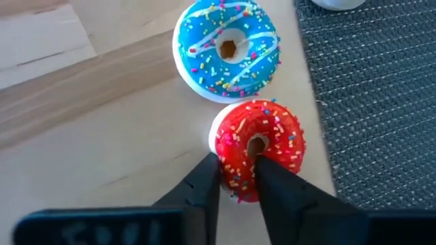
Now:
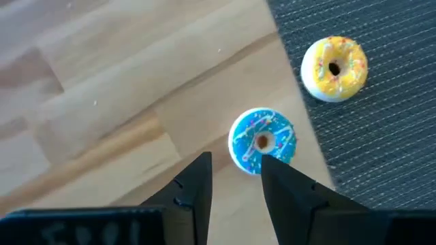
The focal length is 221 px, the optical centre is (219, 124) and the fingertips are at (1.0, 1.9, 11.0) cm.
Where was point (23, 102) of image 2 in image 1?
out of view
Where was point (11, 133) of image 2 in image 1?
out of view
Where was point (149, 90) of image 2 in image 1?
out of view
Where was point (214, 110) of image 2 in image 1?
out of view
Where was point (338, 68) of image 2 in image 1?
out of view
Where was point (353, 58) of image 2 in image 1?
out of view
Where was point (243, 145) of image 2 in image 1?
[197, 30]
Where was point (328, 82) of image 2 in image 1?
out of view
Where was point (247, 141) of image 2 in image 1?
[206, 26]
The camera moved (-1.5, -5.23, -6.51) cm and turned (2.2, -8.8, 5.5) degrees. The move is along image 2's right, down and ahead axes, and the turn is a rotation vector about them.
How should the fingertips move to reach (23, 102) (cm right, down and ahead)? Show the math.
Match in image 1: out of view, so can't triangulate
Depth ≈ 16.7 cm
Right of the camera ≈ -15.0 cm
Down from the camera ≈ -1.7 cm
From the fingertips = (right, down, depth) - fingertips = (-15.0, -1.7, 16.7) - (1.0, 1.9, 11.0) = (-16.0, -3.6, 5.7) cm
Would closing now pinch that exact spot? no
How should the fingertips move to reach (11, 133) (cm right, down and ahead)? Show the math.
Match in image 1: out of view, so can't triangulate
Depth ≈ 16.4 cm
Right of the camera ≈ -15.7 cm
Down from the camera ≈ 0.7 cm
From the fingertips = (right, down, depth) - fingertips = (-15.7, 0.7, 16.4) - (1.0, 1.9, 11.0) = (-16.7, -1.2, 5.4) cm
Would closing now pinch that exact spot? no
